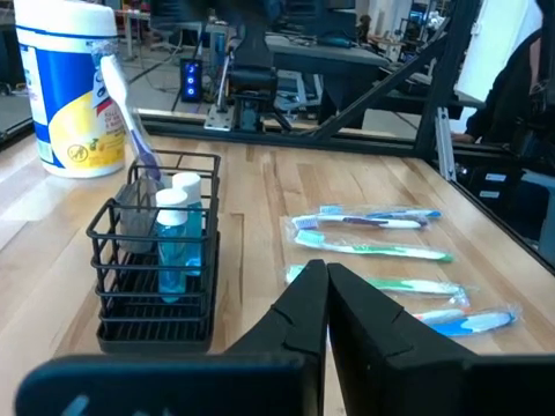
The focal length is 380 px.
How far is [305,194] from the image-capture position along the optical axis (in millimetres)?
518

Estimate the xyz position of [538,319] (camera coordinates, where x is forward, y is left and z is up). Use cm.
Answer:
(34.5, -25.0, -10.7)

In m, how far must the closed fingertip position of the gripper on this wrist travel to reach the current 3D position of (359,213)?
0.383

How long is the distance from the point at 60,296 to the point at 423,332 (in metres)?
0.318

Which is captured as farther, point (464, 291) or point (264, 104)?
point (264, 104)

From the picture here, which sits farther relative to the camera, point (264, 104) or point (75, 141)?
point (264, 104)

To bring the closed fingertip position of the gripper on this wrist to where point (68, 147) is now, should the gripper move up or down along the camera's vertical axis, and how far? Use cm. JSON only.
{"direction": "up", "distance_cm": 9.3}

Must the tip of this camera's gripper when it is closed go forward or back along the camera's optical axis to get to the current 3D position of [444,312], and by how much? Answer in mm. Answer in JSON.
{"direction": "forward", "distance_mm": 227}

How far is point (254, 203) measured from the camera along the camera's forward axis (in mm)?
477

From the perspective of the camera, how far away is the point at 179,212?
0.271 meters

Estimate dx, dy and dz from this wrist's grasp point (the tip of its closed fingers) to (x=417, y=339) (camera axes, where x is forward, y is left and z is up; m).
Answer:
(-0.047, -0.009, -0.002)

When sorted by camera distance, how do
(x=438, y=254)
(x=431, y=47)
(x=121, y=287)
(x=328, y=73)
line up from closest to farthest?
(x=121, y=287) < (x=438, y=254) < (x=431, y=47) < (x=328, y=73)

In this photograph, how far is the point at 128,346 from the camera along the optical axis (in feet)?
0.877

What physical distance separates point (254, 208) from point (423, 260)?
208mm

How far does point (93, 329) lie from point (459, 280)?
0.345m

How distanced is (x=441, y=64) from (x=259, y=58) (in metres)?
0.318

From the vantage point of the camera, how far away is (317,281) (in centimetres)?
9.0

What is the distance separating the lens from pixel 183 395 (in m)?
0.036

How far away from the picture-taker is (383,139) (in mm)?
731

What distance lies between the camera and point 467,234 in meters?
0.474

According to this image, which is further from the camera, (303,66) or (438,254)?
(303,66)

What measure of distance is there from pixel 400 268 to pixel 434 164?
0.367 meters

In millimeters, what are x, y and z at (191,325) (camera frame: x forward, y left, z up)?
(286, 65, -89)

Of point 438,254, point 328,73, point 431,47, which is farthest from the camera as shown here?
point 328,73

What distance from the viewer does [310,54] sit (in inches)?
38.55

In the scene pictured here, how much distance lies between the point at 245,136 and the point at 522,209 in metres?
0.618

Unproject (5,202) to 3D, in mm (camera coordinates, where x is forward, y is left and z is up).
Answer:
(409, 291, 5)
